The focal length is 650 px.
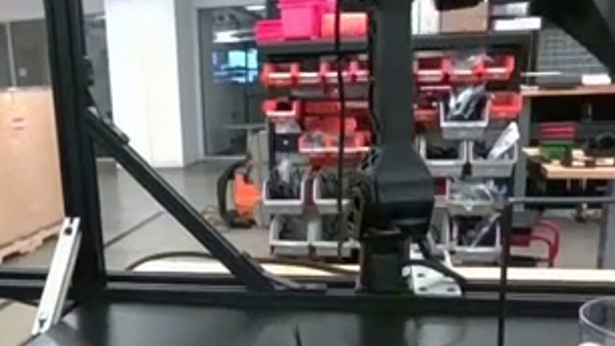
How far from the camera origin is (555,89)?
352.0 centimetres

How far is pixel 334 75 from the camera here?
2491mm

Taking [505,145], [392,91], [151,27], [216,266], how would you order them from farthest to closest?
[151,27] → [505,145] → [216,266] → [392,91]

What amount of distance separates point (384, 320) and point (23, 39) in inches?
177.80

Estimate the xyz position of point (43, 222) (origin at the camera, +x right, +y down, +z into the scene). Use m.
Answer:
(-1.640, 0.301, 3.860)

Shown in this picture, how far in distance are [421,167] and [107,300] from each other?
408 mm

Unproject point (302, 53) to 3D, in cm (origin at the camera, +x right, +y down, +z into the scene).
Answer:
(-2.9, -45.0, 255.3)

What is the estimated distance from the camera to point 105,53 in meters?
5.028

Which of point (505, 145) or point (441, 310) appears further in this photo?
point (505, 145)

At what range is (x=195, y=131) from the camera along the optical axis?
505.8 cm

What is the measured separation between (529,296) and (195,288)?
1.265 feet

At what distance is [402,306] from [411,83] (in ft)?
0.799

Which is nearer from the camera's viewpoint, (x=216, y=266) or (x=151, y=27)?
(x=216, y=266)

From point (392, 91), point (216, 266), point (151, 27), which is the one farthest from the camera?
point (151, 27)

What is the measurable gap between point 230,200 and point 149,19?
192.4 centimetres

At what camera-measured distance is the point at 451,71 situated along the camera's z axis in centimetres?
229.8

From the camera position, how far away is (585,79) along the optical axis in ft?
11.584

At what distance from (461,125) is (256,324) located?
5.629 feet

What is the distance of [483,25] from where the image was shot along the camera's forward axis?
92.49 inches

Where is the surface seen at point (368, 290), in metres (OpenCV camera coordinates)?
(0.068, 0.136, 0.751)

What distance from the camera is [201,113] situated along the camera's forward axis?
5.051 meters

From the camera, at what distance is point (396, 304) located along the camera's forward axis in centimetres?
73.5
